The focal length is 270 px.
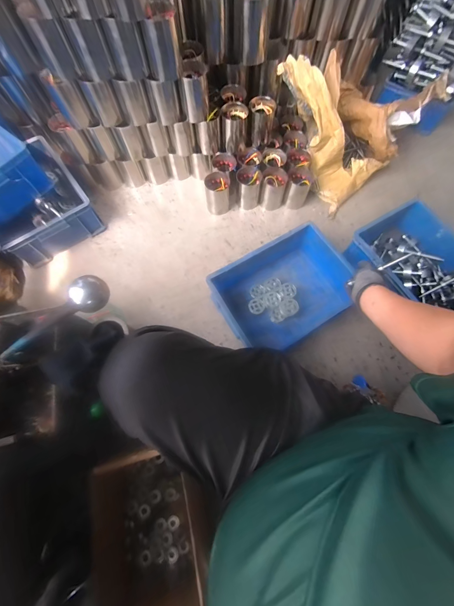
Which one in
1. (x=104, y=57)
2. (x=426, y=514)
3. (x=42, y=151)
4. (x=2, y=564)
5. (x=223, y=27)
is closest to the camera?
(x=426, y=514)

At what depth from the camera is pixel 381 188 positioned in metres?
1.005

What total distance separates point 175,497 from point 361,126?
4.096ft

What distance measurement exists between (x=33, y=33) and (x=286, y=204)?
80.7 centimetres

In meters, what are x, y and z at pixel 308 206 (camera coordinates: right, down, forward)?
(0.313, -0.370, 0.997)

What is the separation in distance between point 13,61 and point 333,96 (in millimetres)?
966

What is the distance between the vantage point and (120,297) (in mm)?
872

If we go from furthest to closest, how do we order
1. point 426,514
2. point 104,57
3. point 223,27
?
point 223,27
point 104,57
point 426,514

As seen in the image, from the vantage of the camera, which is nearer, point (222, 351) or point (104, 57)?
point (222, 351)

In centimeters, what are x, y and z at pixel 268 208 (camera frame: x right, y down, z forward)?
(15.9, -35.5, 99.0)

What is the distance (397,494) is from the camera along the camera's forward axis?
199 millimetres

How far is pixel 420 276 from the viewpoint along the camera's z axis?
0.800 metres

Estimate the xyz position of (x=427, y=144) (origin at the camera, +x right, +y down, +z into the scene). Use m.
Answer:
(0.844, -0.667, 1.072)

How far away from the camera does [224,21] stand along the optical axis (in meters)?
0.732

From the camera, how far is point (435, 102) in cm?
92.1

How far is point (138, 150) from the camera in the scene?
0.899 meters

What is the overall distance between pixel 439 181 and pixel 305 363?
107.8cm

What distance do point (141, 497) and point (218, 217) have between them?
853 millimetres

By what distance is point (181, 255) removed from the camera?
937mm

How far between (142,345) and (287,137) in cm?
97.4

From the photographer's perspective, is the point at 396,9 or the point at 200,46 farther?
the point at 396,9

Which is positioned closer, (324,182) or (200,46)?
(200,46)

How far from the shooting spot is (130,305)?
0.871 m
